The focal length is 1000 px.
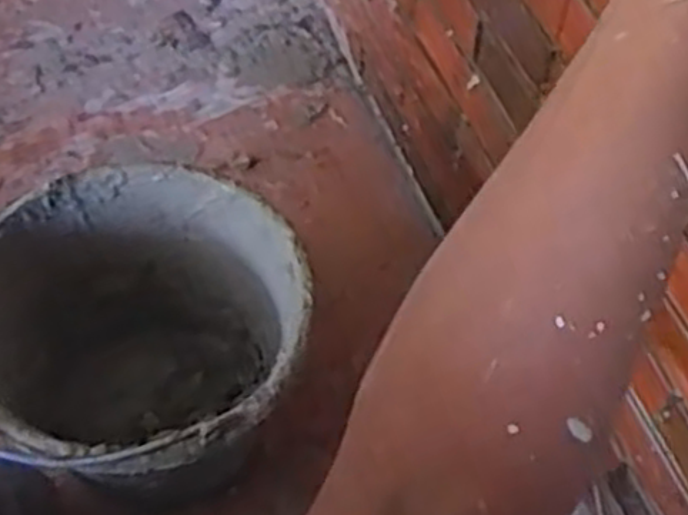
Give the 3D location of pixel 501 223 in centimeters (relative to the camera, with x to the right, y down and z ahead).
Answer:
(5.5, -1.2, 35.2)

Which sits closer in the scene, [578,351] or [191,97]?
[578,351]

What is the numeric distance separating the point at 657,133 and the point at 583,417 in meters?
0.098

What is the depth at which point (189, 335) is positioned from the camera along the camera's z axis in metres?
1.005

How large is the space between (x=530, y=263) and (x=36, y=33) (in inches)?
42.71

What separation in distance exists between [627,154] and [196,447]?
487 millimetres

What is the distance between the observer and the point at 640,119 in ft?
1.040

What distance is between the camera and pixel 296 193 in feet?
3.645

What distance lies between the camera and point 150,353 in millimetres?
997

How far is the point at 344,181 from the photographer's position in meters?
1.154

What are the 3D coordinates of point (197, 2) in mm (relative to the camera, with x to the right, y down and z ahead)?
(-193, -337, 1318)

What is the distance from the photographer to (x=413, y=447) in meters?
0.353

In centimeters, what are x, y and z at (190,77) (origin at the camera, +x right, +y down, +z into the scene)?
(-19.1, -22.4, 124.3)

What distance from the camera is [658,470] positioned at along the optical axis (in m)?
0.774

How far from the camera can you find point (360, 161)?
1154 millimetres

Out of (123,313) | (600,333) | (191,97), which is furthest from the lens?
(191,97)

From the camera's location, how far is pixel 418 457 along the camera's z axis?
0.350m

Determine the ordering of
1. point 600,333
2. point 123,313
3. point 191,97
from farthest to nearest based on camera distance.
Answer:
point 191,97, point 123,313, point 600,333

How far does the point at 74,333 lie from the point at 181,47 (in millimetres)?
461

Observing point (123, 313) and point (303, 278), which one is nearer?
point (303, 278)

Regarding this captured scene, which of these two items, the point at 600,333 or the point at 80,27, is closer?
the point at 600,333

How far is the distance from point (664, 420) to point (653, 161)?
0.481 meters

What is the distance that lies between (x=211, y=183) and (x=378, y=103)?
354 millimetres
